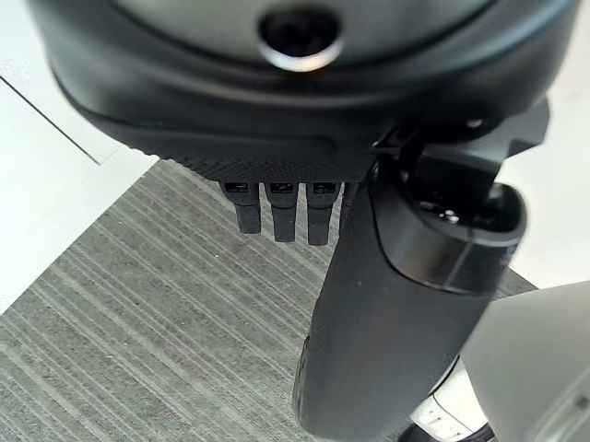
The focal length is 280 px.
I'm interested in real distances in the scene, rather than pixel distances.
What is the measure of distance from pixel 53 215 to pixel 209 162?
0.549 m

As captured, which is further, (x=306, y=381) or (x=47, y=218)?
(x=47, y=218)

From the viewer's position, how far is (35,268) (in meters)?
0.438

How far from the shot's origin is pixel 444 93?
49 mm

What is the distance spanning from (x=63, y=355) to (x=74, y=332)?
3.5cm

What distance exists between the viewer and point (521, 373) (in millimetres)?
126

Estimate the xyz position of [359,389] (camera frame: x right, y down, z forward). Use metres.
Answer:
(0.015, 0.046, 0.082)

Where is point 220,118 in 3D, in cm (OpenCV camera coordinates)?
(-1.7, -2.1, 5.3)

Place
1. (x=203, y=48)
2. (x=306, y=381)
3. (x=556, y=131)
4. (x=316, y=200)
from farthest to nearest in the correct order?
1. (x=556, y=131)
2. (x=316, y=200)
3. (x=306, y=381)
4. (x=203, y=48)

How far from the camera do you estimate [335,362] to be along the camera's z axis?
8.1 centimetres

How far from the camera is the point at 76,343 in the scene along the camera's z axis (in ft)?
1.372

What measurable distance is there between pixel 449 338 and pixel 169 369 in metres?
0.468

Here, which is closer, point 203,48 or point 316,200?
point 203,48

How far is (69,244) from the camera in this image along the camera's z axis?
0.449 meters

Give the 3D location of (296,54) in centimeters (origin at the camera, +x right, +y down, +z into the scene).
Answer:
(-0.2, -2.9, 4.6)

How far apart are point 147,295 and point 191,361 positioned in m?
0.125

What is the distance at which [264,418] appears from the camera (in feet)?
1.362

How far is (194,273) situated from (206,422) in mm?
219

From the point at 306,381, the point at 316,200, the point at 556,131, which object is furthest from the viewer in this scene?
the point at 556,131

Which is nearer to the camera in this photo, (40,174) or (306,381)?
(306,381)

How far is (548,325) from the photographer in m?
0.128

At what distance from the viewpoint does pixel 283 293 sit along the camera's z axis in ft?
1.501

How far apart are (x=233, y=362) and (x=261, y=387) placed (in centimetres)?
5.6
